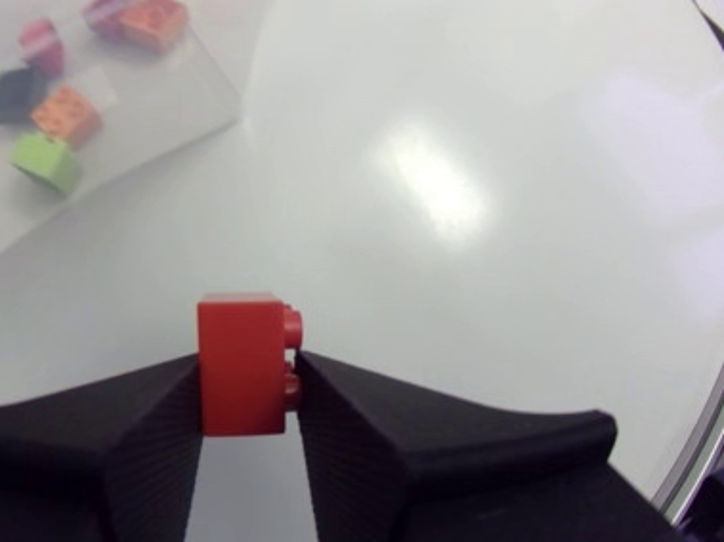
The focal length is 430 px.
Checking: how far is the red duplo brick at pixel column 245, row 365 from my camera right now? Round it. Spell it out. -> Four inches.
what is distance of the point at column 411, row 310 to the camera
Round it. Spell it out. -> Ten inches.
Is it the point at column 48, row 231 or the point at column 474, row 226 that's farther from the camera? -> The point at column 474, row 226.
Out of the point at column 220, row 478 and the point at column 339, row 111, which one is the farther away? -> The point at column 339, row 111.
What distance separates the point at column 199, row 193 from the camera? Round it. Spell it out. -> Nine inches.
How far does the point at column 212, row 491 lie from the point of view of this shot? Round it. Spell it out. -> Eight inches.
